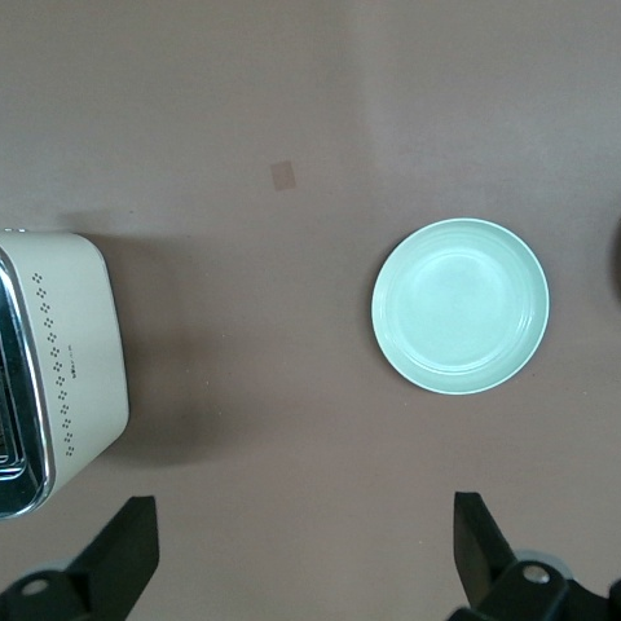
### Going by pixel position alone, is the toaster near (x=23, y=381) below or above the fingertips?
Above

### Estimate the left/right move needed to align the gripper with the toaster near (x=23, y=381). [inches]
Left: 9.9 inches

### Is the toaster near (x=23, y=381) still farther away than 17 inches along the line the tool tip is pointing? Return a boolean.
False

